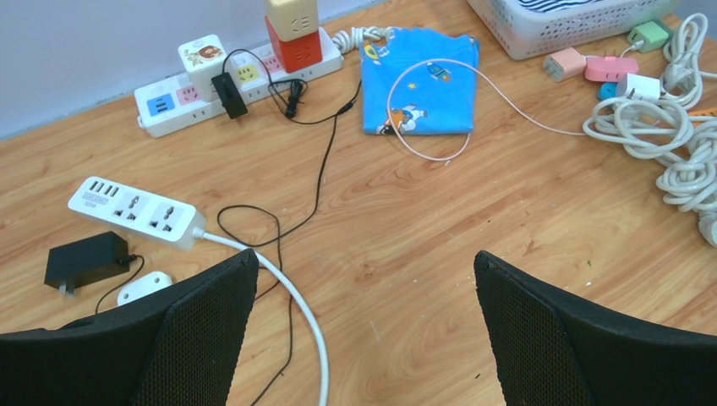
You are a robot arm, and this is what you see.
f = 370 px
Spin the picture half a turn in its own plane. Which side of the black power adapter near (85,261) is the black plug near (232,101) on then, left or right?
Left.
When the black power adapter and the black plug are slid together sideways, which edge of the black power adapter makes contact, left or right?
Right.
If the camera pans steadily, which direction, left or right, makes the white power strip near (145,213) drop out of view soonest?
Right.
